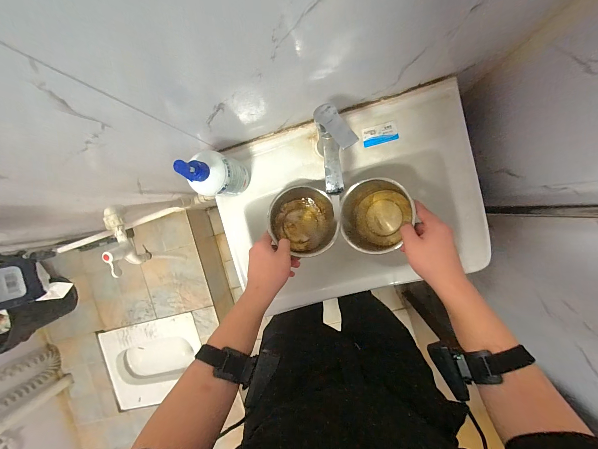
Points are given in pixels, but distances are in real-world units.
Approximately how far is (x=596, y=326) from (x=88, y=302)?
175.9 centimetres

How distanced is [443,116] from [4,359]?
176.7 centimetres

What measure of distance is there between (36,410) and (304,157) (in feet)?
5.49

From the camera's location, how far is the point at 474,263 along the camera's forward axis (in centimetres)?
49.4

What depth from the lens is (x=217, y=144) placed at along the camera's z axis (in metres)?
0.49

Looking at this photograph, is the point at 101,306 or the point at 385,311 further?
the point at 101,306

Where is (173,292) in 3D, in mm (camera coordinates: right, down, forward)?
(-590, 317, 1234)

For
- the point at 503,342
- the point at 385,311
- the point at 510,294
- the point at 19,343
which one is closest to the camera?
the point at 503,342

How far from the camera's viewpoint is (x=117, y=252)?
54.7 centimetres

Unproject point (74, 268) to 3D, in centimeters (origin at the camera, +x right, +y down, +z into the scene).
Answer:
(-108.0, 21.2, 126.0)

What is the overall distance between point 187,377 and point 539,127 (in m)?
0.65

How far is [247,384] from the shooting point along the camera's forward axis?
0.36m

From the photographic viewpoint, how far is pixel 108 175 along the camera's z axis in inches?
24.75

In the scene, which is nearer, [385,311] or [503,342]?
[503,342]

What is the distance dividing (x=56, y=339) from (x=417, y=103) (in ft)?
5.73

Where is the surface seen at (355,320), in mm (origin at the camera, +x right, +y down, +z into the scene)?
(184, 311, 856)

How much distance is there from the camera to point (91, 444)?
122.5cm

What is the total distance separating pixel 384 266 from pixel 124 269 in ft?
3.79

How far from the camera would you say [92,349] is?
1292mm

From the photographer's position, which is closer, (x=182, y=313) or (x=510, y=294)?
(x=510, y=294)

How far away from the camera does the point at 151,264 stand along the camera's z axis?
1.20 metres

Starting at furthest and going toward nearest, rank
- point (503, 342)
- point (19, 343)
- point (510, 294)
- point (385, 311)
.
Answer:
1. point (19, 343)
2. point (385, 311)
3. point (510, 294)
4. point (503, 342)

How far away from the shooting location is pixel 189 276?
3.900ft
